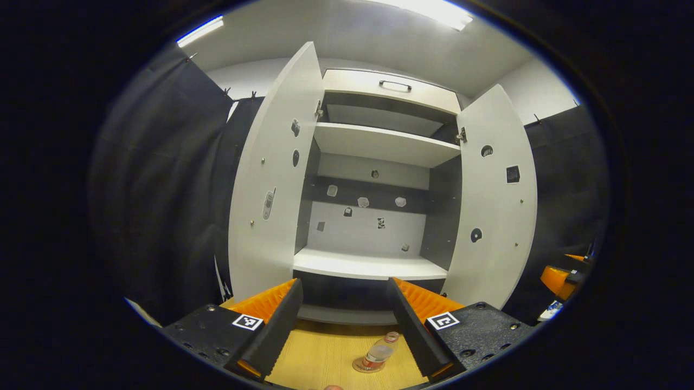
What's the distance from my viewpoint to the white cabinet at (x=379, y=145)? Roughly is fine. Write numbers in words.
Answer:
Fifty-eight centimetres
What's the range from the camera to pixel (x=254, y=264)? Roughly is fine. Write numbers in words.
Answer:
Twenty-one centimetres
Tell me the distance from the viewpoint to pixel (x=262, y=194). Roughly is fine. Write numbers in words.
Answer:
Twenty-three centimetres
I need the actual distance from pixel (x=286, y=90) to the white cabinet at (x=379, y=145), not the on-screen one. Roughly is fine. Write numbers in words.
Answer:
Forty-two centimetres
